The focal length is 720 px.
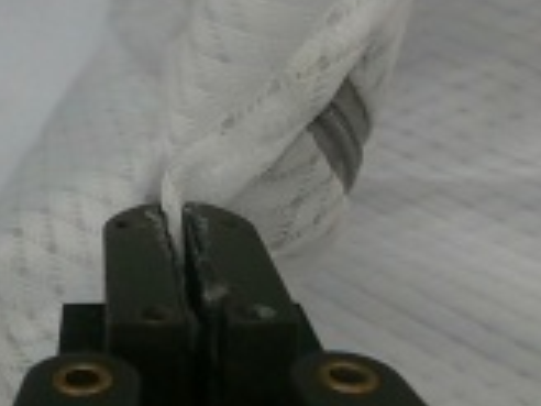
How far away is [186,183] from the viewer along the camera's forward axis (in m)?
0.14

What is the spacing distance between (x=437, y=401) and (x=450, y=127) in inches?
3.03

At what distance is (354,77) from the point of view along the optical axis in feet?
0.49

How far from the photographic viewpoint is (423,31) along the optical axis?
226 millimetres

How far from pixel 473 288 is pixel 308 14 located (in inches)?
3.07

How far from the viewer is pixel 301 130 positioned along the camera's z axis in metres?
0.15

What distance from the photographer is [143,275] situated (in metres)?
0.09

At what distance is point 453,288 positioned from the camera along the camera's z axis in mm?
183

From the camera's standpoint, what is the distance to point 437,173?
0.20m

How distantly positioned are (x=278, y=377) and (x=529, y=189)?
0.14 metres

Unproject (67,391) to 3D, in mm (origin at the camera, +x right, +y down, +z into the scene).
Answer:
(-20, 18, 67)

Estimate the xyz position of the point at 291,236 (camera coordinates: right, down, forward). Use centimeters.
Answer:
(0.4, 0.8, 16.5)

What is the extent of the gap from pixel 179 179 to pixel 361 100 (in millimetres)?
43

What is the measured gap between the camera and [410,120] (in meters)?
0.21

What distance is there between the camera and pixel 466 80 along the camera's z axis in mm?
217

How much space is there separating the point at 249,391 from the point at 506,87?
16.0 centimetres

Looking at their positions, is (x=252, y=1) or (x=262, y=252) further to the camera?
(x=252, y=1)

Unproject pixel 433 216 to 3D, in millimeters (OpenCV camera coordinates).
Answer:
(40, 4, 194)
